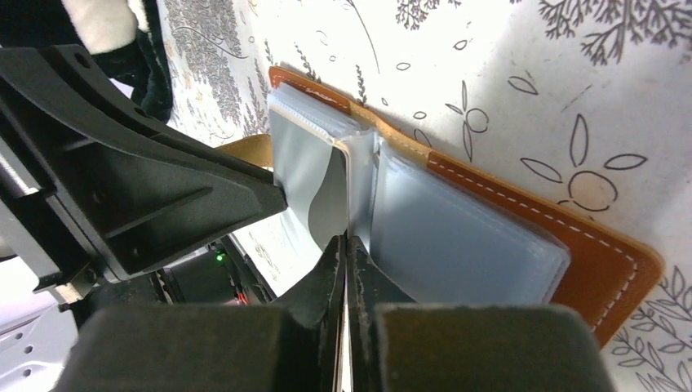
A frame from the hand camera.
Distance of the thin leaf seen at (349, 180) from the lens?
5.0 in

Now determine: pixel (396, 140) or pixel (314, 73), which is farther from the camera?
pixel (314, 73)

Which object has the greater depth, pixel (450, 75) or pixel (392, 95)?
pixel (392, 95)

